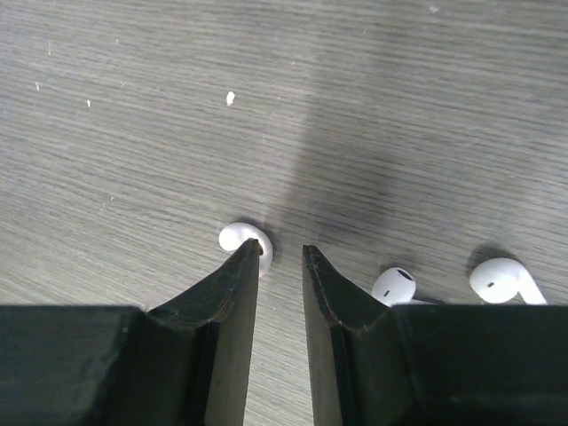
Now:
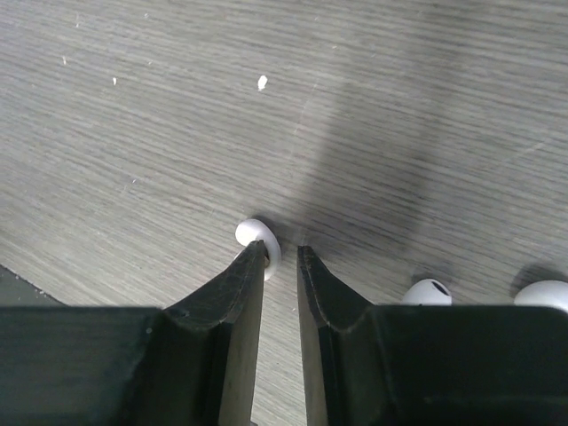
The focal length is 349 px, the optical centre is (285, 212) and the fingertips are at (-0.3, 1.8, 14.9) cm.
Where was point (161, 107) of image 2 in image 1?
[136, 126]
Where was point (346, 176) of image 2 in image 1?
[313, 178]
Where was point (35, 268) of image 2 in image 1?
[12, 294]
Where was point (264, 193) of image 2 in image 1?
[239, 201]
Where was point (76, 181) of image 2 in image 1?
[53, 202]
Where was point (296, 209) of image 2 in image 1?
[270, 213]
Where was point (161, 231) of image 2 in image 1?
[141, 245]
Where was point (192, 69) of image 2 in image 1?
[163, 89]
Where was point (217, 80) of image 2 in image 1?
[188, 98]
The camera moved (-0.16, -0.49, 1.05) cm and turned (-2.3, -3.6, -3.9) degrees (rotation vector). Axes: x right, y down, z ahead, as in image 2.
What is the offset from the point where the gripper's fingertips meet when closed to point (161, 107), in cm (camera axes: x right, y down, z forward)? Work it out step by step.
Same point in image 1: (136, 126)
Lens distortion: small
Corrected for the turn = (136, 126) rotated by (2.3, 3.6, 3.9) degrees = (166, 104)
Shift in x = 166 - 161 = 5 px, too small to triangulate
Estimated depth ≈ 15.9 cm
Right of the camera = (x - centre x) × depth / focal length = (161 - 285) × 15.9 / 349 = -5.6 cm
Down from the camera = (y - centre y) × depth / focal length = (107 - 212) × 15.9 / 349 = -4.8 cm
Offset = (right, down, depth) - fingertips = (-5.6, -4.8, 15.9) - (-0.3, 1.8, 14.9) = (-5.3, -6.6, 1.0) cm
Between the fingers? no
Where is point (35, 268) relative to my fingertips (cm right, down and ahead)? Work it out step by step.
Same point in image 1: (12, 294)
Lens distortion: small
Corrected for the turn = (12, 294) rotated by (2.3, 3.6, 3.9) degrees = (43, 259)
Shift in y = 259 - 268 = -9 px, too small to triangulate
Estimated depth ≈ 25.4 cm
Right of the camera ≈ -18.4 cm
Down from the camera ≈ 4.1 cm
Offset = (right, down, depth) - fingertips = (-18.4, 4.1, 25.4) - (-0.3, 1.8, 14.9) = (-18.1, 2.3, 10.5) cm
Between the fingers? no
